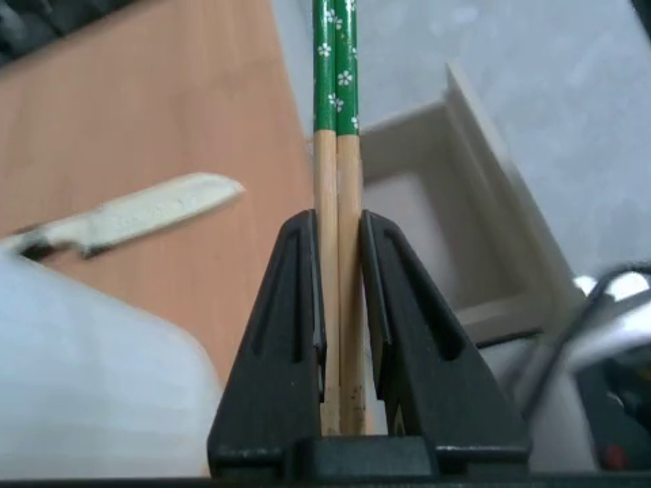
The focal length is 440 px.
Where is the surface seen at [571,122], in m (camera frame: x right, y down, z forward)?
(0.582, -0.288, 1.069)

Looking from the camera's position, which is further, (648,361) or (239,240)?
(648,361)

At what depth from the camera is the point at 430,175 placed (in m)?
0.69

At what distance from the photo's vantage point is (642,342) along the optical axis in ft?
2.82

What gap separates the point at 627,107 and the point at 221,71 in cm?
107.8

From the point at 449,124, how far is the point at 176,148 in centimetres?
43.5

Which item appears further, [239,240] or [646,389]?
[646,389]

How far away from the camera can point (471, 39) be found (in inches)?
47.30

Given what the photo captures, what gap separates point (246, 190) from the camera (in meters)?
0.30

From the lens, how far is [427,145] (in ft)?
2.21

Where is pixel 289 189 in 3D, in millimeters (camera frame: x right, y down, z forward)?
(-24, -36, 293)

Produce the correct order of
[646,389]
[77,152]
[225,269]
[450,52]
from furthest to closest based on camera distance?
[450,52] > [646,389] > [77,152] > [225,269]

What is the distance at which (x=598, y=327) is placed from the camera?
34.42 inches

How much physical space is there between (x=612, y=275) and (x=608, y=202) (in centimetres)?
17.1

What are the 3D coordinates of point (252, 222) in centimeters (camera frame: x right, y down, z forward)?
(-4.8, -1.4, 29.0)

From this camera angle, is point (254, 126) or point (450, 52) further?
point (450, 52)

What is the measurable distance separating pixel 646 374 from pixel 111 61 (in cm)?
100.4

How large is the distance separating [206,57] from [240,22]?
46mm

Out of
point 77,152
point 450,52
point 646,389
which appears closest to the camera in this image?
point 77,152

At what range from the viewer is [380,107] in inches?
44.18

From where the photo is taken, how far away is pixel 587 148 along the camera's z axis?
104.0 cm

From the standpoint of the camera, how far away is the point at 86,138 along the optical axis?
0.40 metres

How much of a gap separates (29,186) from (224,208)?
0.743 ft
